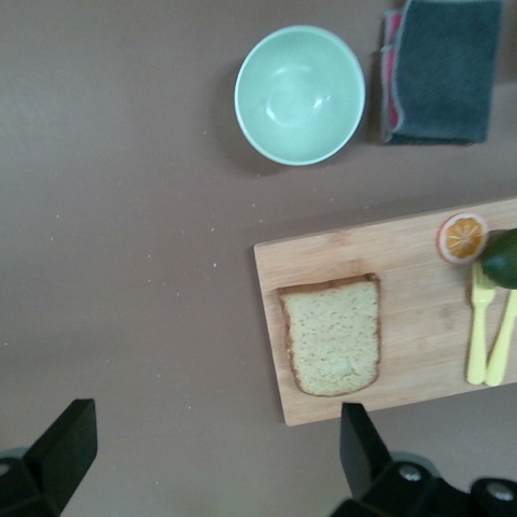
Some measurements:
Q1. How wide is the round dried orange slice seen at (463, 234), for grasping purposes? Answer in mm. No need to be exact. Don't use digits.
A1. fifty-six millimetres

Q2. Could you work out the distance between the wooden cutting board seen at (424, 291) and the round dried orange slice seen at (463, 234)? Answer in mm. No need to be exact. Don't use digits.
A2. seventy-seven millimetres

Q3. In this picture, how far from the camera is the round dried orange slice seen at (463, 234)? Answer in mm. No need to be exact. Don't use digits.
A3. four hundred sixty millimetres

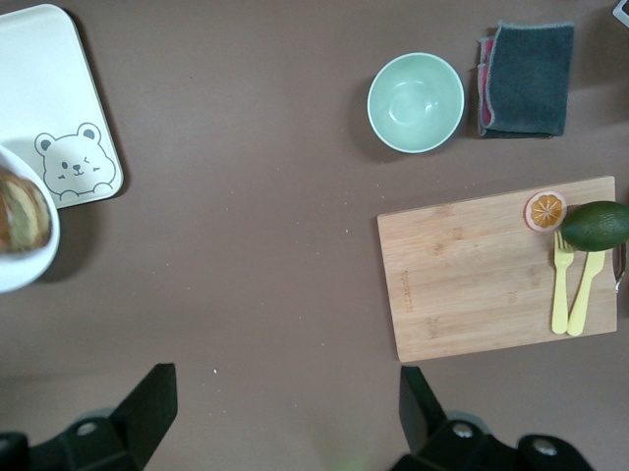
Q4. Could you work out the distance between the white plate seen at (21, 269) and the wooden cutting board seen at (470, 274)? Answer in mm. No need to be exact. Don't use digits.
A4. six hundred fifty-eight millimetres

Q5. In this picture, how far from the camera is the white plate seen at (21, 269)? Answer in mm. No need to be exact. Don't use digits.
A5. five hundred fifty-one millimetres

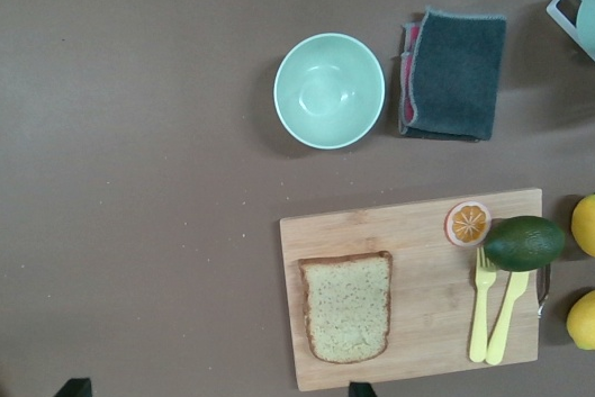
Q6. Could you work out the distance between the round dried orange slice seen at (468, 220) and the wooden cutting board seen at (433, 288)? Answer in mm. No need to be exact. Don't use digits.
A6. ninety-six millimetres

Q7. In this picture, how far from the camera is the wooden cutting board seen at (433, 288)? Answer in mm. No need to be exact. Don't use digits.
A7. five hundred fifty-nine millimetres

